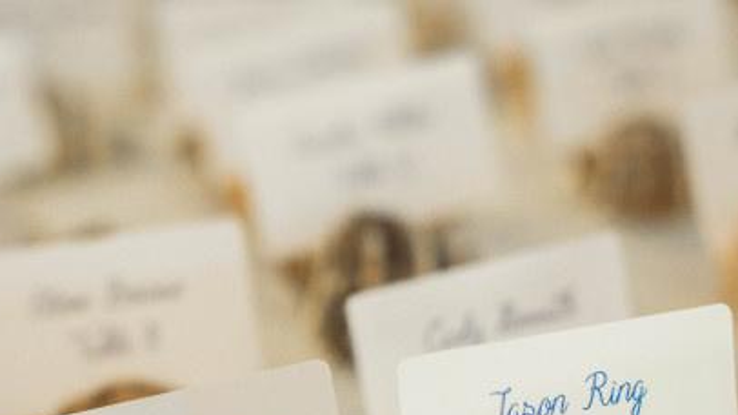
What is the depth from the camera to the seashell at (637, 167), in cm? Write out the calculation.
Opposite edges: (573, 167), (685, 167)
Physical size across the view ≈ 4.3 cm
Apparent size = 685 − 573 = 112 px
Focal length ≈ 1780 px
Depth = focal length × physical size / apparent size = 1780 × 4.3 / 112 = 68.3 cm
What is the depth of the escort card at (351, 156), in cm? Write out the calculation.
Opposite edges: (246, 186), (494, 121)
Physical size across the view ≈ 9.4 cm
Apparent size = √((494 − 246)² + (186 − 121)²) = 256 px
Depth = focal length × physical size / apparent size = 1780 × 9.4 / 256 = 65.4 cm
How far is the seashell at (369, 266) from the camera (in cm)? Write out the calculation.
Opposite edges: (323, 346), (450, 225)
Physical size across the view ≈ 6.0 cm
Apparent size = √((450 − 323)² + (346 − 225)²) = 175 px
Depth = focal length × physical size / apparent size = 1780 × 6.0 / 175 = 61.0 cm
